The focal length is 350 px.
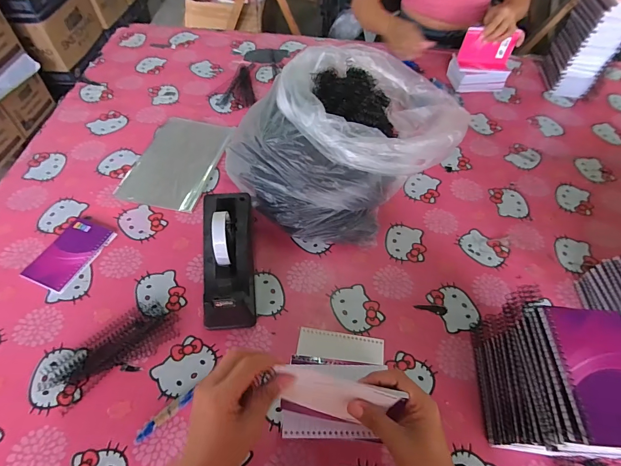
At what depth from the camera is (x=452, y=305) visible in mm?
598

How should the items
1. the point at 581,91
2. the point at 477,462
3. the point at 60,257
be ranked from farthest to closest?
1. the point at 581,91
2. the point at 60,257
3. the point at 477,462

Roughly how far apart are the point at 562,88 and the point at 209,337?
1.094 metres

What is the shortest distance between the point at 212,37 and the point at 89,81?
39.1 cm

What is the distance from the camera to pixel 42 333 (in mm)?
539

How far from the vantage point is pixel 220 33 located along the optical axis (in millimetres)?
1118

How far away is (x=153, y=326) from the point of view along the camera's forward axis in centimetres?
55.1

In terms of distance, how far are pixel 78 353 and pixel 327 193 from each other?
44.9cm

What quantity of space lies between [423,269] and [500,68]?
0.695m

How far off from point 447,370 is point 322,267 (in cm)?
25.6

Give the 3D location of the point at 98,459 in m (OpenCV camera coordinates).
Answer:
(-0.271, 0.289, 0.450)

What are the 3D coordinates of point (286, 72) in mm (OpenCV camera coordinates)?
(-42, -275, 604)

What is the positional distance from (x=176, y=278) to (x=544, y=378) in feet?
1.754

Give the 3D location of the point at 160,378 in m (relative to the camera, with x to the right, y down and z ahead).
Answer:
(-0.218, 0.210, 0.510)

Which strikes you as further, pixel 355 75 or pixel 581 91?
pixel 581 91

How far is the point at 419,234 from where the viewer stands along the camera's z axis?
682mm

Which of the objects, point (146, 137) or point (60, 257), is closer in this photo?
point (60, 257)

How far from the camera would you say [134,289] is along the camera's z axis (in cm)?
58.8

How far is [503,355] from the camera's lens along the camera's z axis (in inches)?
18.21

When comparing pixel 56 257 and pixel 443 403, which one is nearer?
pixel 443 403

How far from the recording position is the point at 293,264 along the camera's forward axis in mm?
627

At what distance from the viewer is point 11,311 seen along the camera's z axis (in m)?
0.556

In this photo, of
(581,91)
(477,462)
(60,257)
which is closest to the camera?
(477,462)
